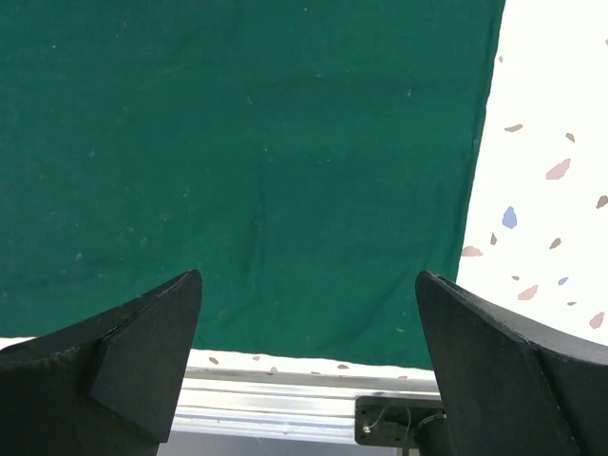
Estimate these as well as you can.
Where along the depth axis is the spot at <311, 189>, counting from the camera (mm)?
331 millimeters
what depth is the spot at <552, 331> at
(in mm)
84 millimeters
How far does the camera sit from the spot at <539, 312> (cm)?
36 centimeters
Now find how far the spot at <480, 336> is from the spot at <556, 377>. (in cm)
3 centimeters
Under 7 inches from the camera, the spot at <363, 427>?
No
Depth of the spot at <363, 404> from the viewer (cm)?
42 centimeters
